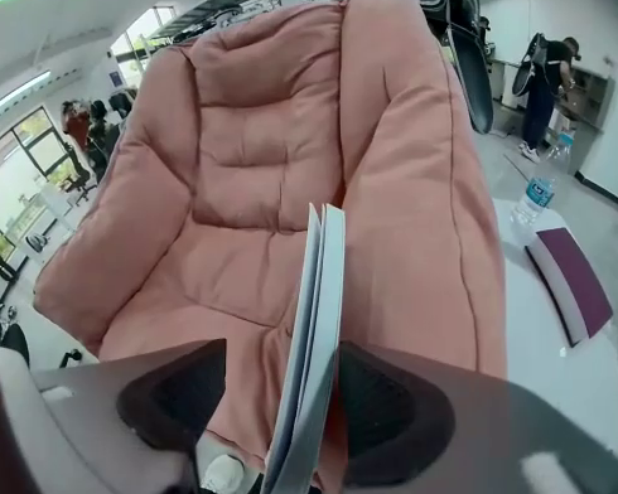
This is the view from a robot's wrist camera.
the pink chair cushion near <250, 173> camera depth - 39 cm
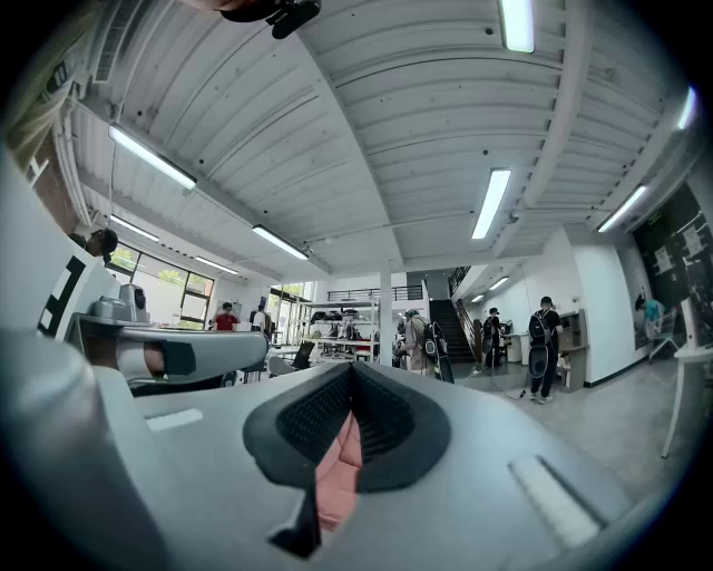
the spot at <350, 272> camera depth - 409 cm
